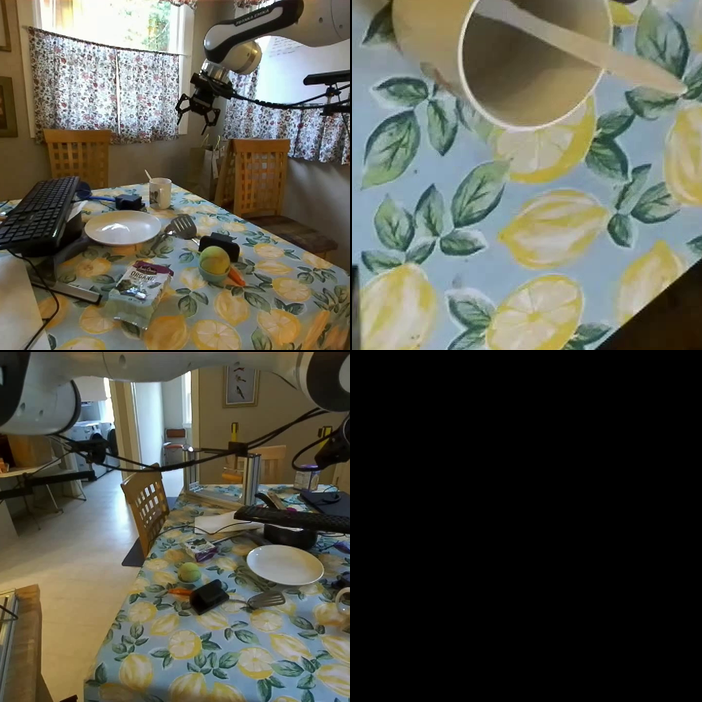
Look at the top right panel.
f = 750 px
- Range to the surface at (432, 119)? Report lengths in cm. Answer in a sentence.
- Looking through the camera, the surface at (432, 119) is about 45.6 cm away.
- Need the camera-distance difference: the surface at (432, 344) minus the surface at (353, 26). Report lengths in cm. Answer in a sentence.
- How much farther the surface at (432, 344) is than the surface at (353, 26) from the camera: 10.7 cm.
- Work out how far the surface at (525, 44) is from the camera's viewpoint. Report lengths in cm. Answer in a sentence.
- Along the camera's viewing axis, the surface at (525, 44) is 41.9 cm out.
